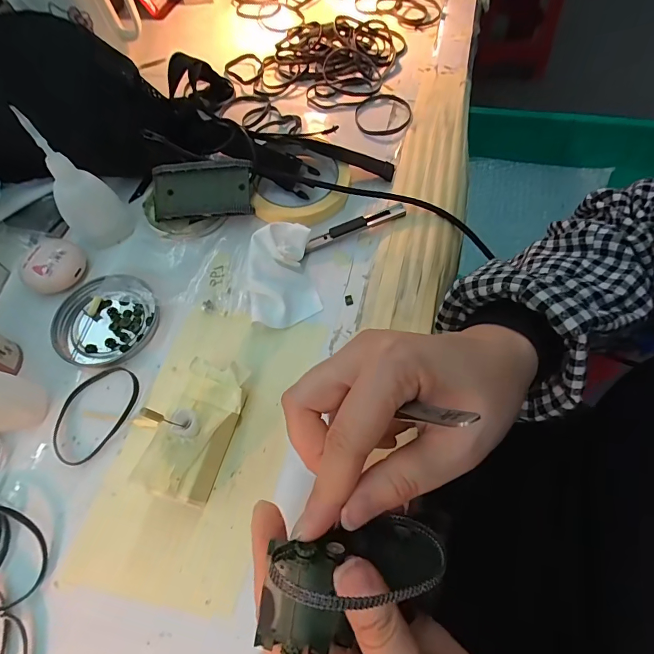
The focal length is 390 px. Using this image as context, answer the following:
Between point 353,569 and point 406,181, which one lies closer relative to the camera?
point 353,569

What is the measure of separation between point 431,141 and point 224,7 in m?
0.393

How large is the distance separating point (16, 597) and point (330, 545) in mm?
205

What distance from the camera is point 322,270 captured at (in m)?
0.329

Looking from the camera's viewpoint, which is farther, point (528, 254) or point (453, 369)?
point (528, 254)

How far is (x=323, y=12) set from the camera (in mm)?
543

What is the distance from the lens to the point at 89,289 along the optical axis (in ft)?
1.057

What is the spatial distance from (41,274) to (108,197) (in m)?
0.081

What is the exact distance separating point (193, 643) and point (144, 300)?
0.760 feet

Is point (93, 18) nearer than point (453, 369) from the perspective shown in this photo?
No

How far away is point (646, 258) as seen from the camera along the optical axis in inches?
10.39

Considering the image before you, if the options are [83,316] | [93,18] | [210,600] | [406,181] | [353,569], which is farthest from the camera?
[93,18]

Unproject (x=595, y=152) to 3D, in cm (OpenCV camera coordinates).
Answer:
(44.8, -29.0, 65.0)

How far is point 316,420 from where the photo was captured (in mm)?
177

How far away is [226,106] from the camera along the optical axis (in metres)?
0.433

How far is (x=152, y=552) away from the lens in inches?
9.45

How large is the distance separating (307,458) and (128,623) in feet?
0.517

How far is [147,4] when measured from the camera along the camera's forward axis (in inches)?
21.27

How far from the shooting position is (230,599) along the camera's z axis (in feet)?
0.745

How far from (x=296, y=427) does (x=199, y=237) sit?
229mm

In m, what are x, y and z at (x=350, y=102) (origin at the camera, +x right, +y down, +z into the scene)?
(0.026, -0.246, 0.431)

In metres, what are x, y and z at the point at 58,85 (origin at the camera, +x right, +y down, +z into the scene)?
(-0.217, -0.196, 0.322)

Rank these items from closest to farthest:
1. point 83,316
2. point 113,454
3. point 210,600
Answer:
point 210,600 < point 113,454 < point 83,316
